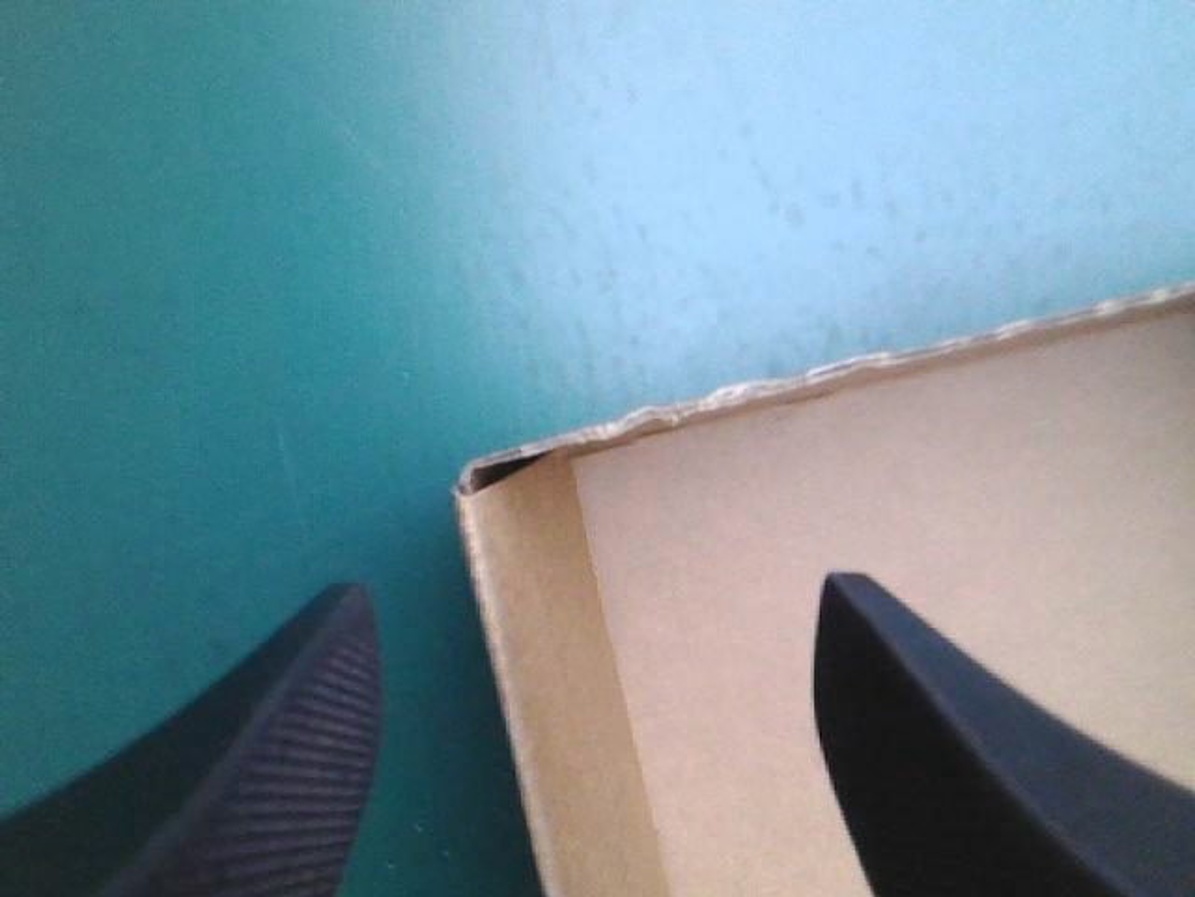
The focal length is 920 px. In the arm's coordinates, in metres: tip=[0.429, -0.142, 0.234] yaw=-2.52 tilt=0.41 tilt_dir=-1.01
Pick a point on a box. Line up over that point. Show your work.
Box: pixel (1001, 471)
Going straight down, the gripper lands at: (584, 534)
Error right in the image ≈ 0.125 m
Error up in the image ≈ 0.014 m
Image right, in the arm's axes = (cos(yaw), sin(yaw)) = (cos(-2.52), sin(-2.52)) = (-0.813, -0.582)
Image up, in the arm's axes = (-sin(yaw), cos(yaw)) = (0.582, -0.813)
Move = error right × image right + error up × image up = 0.125 × (-0.813, -0.582) + 0.014 × (0.582, -0.813) = (-0.093, -0.084) m
Goal = tip + move = (0.429, -0.142) + (-0.093, -0.084) = (0.336, -0.226) m
Length of the move = √((-0.093)² + (-0.084)²) = 0.125 m
Lined up before moving (within 0.02 m)? 0.125 ≥ 0.02, so no
